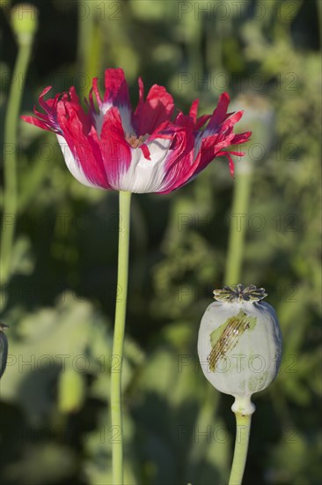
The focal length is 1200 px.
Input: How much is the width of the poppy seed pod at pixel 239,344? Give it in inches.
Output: 1.4 inches
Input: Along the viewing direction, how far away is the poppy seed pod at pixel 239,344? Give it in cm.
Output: 49.2 centimetres
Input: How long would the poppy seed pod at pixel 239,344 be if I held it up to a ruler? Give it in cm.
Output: 5.3 centimetres
